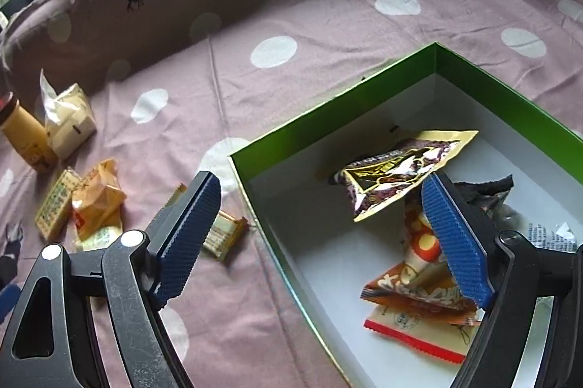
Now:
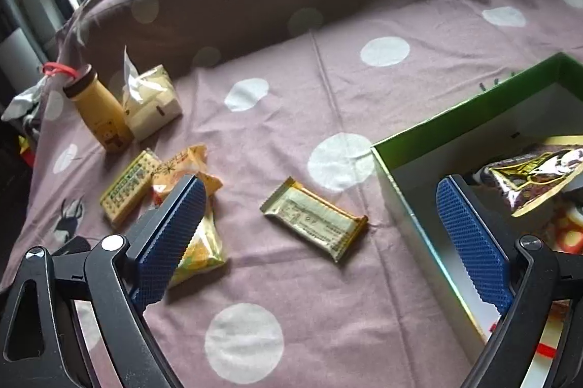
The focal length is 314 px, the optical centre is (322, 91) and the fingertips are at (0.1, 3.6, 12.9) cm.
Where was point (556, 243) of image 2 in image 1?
[411, 246]
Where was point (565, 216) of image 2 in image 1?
[417, 219]
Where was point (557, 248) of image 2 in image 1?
[413, 251]
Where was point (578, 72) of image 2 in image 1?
[456, 62]
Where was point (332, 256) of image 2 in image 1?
[217, 256]
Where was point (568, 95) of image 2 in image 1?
[449, 85]
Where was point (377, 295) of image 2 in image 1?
[259, 291]
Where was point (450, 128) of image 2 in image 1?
[315, 128]
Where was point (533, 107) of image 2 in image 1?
[411, 99]
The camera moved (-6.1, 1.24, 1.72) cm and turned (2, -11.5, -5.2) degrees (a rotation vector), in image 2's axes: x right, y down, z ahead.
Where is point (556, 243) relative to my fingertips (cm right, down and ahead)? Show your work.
Same point in image 1: (411, 246)
Lens distortion: too large to triangulate
Depth by eye: about 12.6 cm
Right of the camera: about 13.4 cm
Down from the camera: about 8.7 cm
Offset = (right, down, depth) - fingertips = (13.4, 8.7, 12.6) - (0.1, 3.6, 12.9) = (13.3, 5.1, -0.3) cm
If I closed now, would that point be between the fingertips? no
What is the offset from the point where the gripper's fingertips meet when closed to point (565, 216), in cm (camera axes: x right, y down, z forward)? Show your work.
Same point in image 1: (417, 219)
Lens distortion: too large to triangulate
Depth by eye: about 12.8 cm
Right of the camera: about 13.9 cm
Down from the camera: about 7.1 cm
Offset = (right, down, depth) - fingertips = (13.9, 7.1, 12.8) - (0.1, 3.6, 12.9) = (13.8, 3.5, -0.1) cm
If I closed now, would that point be between the fingertips? no
